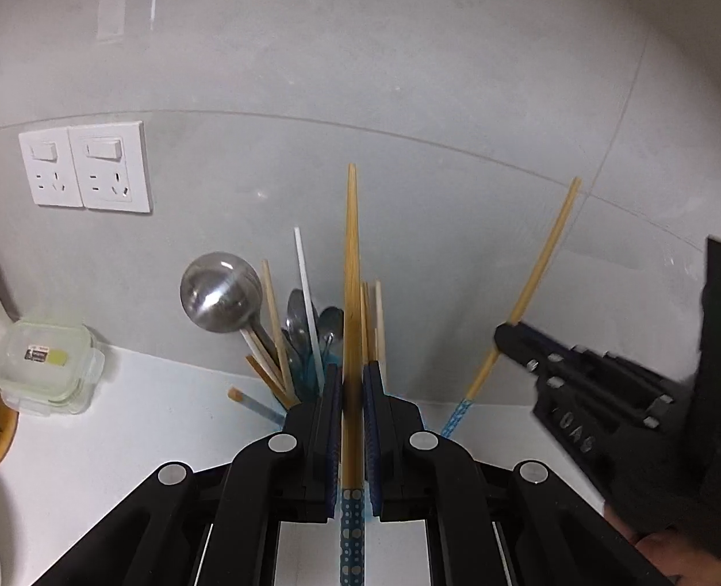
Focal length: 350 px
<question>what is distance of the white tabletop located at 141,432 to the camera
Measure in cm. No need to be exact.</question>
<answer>35 centimetres</answer>
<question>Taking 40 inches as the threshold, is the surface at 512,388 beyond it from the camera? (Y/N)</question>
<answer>N</answer>
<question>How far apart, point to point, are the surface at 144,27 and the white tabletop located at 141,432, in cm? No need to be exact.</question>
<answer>43 centimetres</answer>
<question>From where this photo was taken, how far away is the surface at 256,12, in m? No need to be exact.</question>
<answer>0.18 metres</answer>
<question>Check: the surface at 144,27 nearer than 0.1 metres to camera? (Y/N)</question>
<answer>N</answer>
